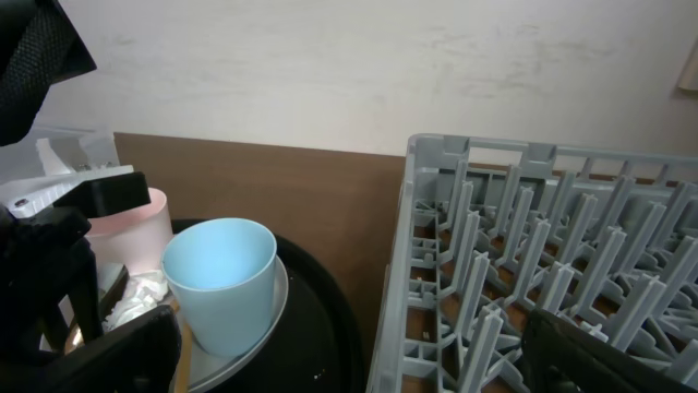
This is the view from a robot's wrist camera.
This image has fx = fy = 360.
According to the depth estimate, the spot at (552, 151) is 402 millimeters from the camera.
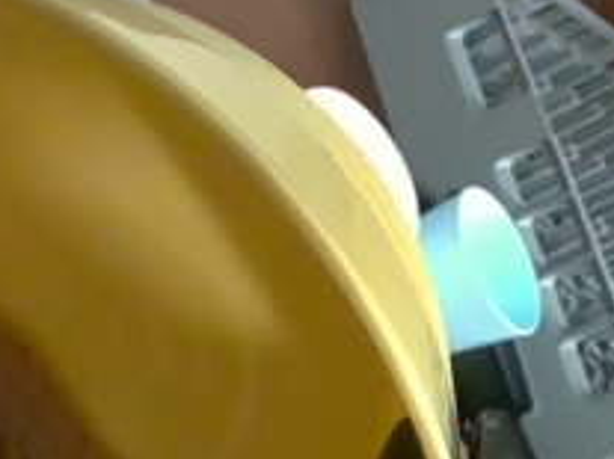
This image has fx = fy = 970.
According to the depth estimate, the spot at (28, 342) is 147 millimeters from the camera.
